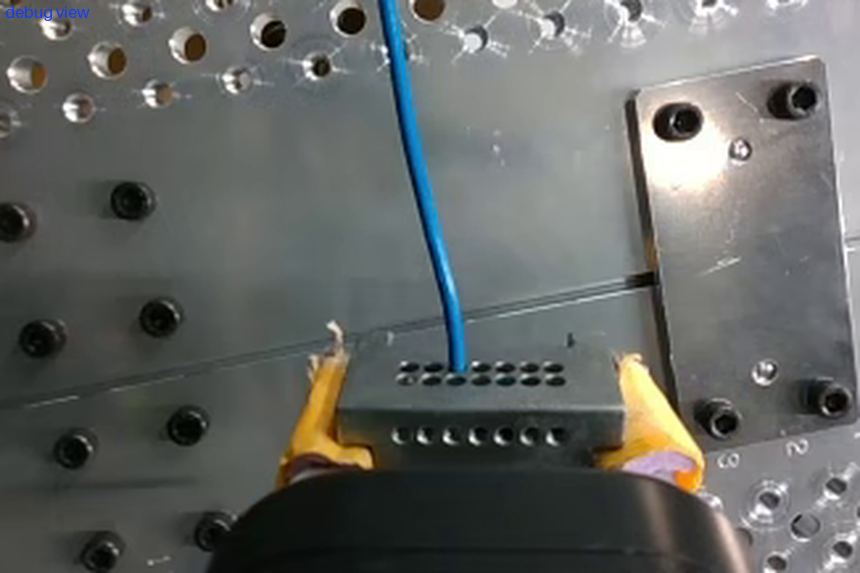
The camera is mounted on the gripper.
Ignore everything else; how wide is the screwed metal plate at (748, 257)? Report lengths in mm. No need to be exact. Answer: 51 mm
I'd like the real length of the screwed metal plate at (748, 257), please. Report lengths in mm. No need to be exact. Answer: 97 mm
